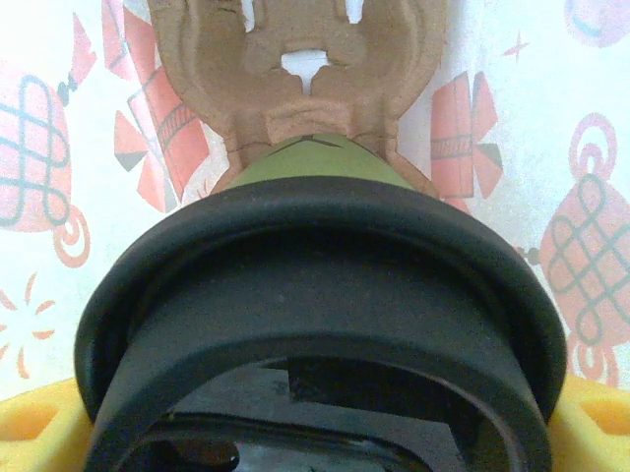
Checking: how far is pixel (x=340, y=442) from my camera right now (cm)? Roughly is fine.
7 cm

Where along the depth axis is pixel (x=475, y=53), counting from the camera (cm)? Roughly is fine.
17 cm

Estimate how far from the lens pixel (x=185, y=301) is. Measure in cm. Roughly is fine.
6 cm

